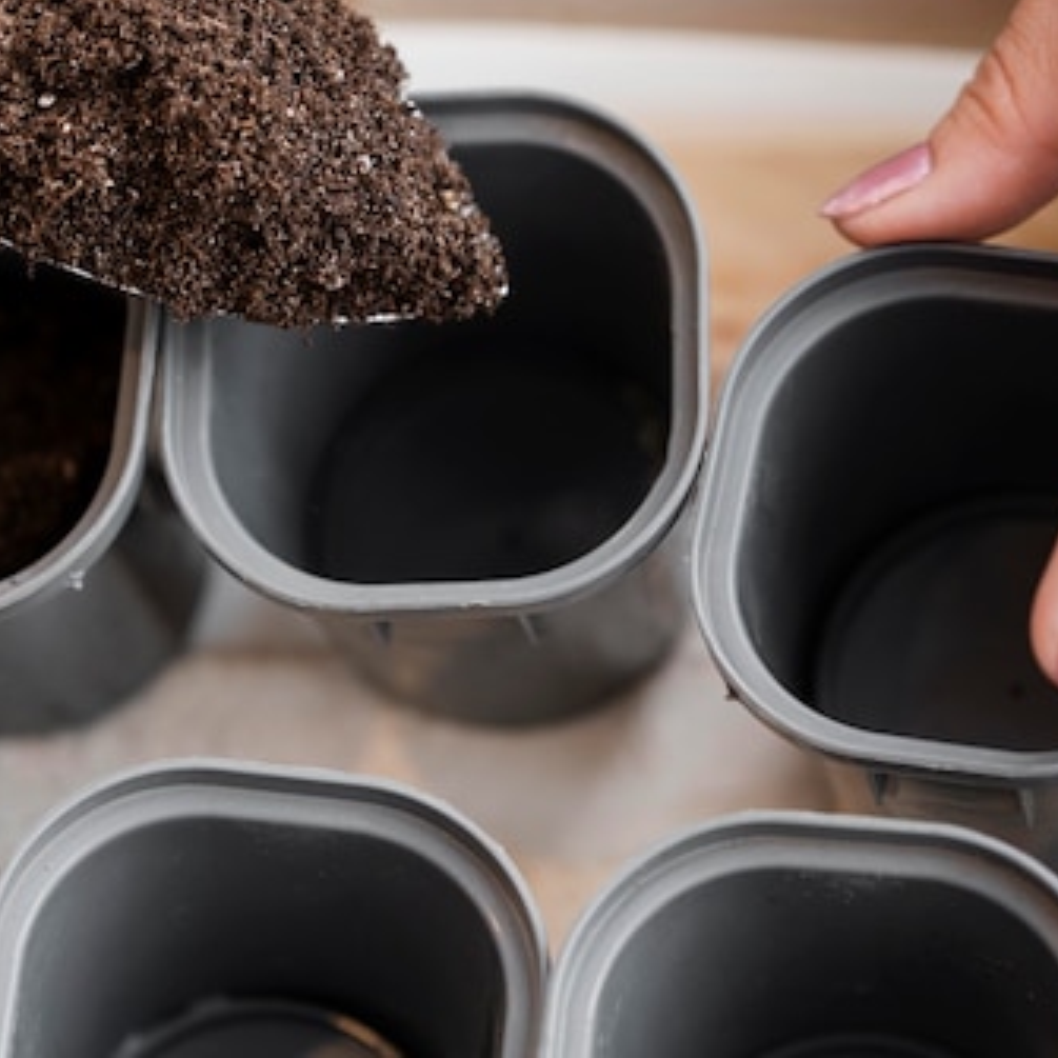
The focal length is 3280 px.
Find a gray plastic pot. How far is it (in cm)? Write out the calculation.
Position in the image: (930, 544)
Edges: (879, 254), (980, 829)
Span in pixels = √((980 - 879)² + (829 - 254)²) = 584 px
Actual span ≈ 8.2 cm
Depth = focal length × actual span / span in pixels = 3280 × 8.2 / 584 = 46.1 cm
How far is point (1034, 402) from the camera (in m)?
0.466
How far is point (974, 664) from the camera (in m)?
0.483
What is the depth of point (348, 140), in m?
0.428
